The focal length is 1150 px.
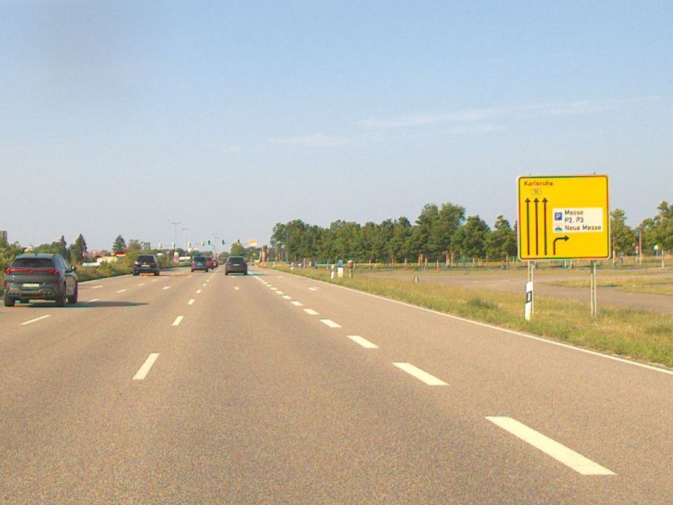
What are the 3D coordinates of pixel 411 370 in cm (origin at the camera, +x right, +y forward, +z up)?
(105, 1626, -158)

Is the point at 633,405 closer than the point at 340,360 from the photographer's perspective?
Yes

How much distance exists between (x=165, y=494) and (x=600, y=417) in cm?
553

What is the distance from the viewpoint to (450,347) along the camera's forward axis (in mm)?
20675

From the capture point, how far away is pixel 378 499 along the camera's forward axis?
7559 mm

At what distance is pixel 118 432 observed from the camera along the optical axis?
33.0 ft

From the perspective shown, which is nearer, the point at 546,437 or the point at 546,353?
the point at 546,437

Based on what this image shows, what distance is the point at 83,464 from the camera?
858 cm

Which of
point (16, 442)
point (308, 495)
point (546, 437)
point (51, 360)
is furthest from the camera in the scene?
point (51, 360)

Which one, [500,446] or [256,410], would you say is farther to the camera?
[256,410]

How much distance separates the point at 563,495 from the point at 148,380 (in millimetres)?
7938

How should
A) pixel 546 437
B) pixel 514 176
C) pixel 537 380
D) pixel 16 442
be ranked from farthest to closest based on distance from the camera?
pixel 514 176 > pixel 537 380 > pixel 546 437 > pixel 16 442

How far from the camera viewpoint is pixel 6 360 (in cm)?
1732

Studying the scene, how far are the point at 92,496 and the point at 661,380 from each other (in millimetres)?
9869

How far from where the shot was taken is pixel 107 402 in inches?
485

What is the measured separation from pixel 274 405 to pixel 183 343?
893cm

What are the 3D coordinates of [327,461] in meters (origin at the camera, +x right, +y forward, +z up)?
(-0.07, 8.78, -1.52)

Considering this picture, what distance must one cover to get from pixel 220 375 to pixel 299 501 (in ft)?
26.1

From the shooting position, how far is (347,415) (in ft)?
37.6

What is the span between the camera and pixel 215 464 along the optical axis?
875 cm

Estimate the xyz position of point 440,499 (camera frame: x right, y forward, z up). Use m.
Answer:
(0.68, 7.55, -1.54)

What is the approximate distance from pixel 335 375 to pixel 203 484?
302 inches

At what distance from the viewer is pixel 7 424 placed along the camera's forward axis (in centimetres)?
1061
